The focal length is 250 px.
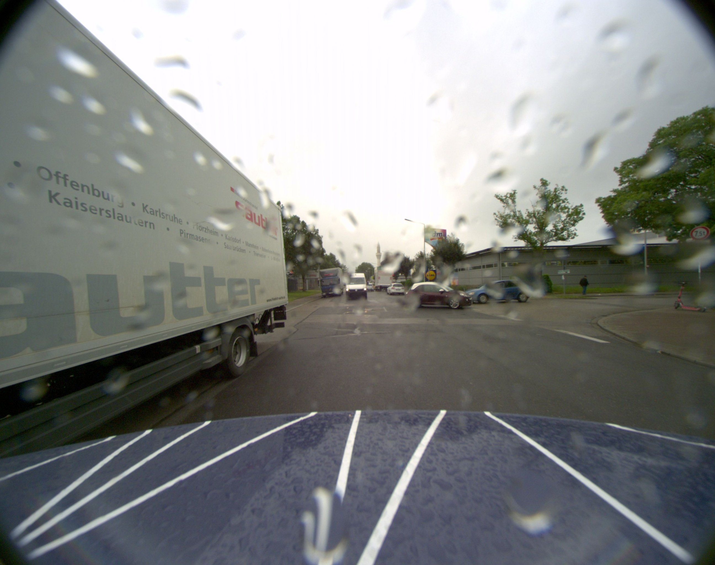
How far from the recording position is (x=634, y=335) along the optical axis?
7213mm

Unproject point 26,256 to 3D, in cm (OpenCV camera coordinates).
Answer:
(-216, -18, 163)

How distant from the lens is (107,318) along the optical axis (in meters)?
2.13

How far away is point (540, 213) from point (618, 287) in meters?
11.5

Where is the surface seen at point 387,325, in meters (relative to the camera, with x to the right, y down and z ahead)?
(1.11, 1.57, 9.81)

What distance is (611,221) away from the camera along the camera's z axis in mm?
12381

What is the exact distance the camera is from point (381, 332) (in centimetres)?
856

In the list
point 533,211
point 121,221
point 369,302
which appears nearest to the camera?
point 121,221

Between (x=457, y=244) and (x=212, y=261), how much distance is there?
28364 mm

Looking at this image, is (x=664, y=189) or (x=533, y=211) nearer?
(x=664, y=189)

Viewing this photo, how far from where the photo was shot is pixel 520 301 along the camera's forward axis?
52.1 feet

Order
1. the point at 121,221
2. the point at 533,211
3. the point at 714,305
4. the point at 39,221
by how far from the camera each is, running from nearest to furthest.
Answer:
1. the point at 39,221
2. the point at 121,221
3. the point at 714,305
4. the point at 533,211

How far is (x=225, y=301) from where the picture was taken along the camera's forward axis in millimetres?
3979

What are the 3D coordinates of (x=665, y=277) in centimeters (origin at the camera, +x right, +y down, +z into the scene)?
(3462, -82, 2838)

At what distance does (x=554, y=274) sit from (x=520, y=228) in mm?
11489

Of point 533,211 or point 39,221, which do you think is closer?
point 39,221

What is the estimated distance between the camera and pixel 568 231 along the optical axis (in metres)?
20.9

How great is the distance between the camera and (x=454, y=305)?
1318 centimetres

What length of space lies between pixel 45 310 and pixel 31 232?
1.74 ft

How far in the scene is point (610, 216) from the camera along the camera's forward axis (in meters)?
12.6

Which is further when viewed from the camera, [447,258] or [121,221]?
[447,258]

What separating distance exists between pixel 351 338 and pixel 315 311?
7813 mm

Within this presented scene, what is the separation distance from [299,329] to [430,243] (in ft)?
87.4
